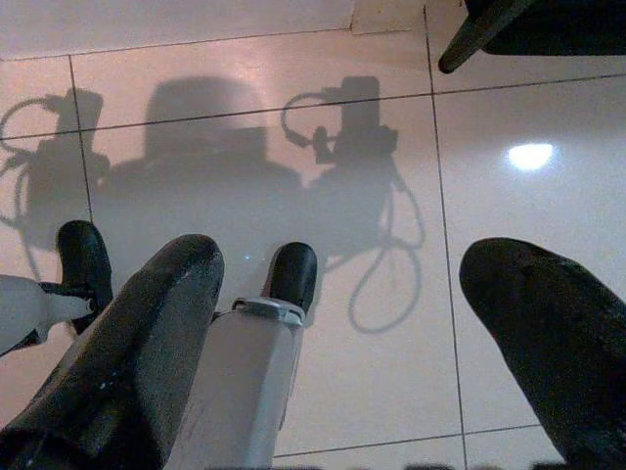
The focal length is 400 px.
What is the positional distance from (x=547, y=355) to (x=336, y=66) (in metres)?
0.617

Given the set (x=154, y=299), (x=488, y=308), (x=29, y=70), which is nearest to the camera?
(x=154, y=299)

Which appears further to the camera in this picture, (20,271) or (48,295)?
(20,271)

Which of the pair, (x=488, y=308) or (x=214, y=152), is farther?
(x=214, y=152)

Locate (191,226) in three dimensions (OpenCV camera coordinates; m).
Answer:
(-0.196, -0.007, 0.635)

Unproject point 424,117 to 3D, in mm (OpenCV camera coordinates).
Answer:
(177, -182, 629)

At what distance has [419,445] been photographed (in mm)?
667

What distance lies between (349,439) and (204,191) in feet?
1.571

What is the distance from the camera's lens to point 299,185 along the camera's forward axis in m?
0.634

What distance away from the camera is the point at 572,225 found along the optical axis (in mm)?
641

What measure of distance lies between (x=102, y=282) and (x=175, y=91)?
0.321 meters

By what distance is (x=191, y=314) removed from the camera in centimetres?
8.1

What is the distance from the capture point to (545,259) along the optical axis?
0.079m

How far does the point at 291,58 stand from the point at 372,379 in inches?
21.22

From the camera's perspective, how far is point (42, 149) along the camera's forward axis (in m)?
0.623

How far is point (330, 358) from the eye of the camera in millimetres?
659

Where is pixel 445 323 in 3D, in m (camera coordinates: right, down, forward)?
(0.221, 0.154, 0.656)

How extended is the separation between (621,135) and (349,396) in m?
0.616

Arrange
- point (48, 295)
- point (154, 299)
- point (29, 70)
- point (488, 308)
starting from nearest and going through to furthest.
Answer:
point (154, 299) → point (488, 308) → point (48, 295) → point (29, 70)

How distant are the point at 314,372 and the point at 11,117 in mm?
634

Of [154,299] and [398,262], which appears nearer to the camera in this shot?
[154,299]

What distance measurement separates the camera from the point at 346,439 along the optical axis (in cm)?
66.6

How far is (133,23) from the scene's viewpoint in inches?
21.77
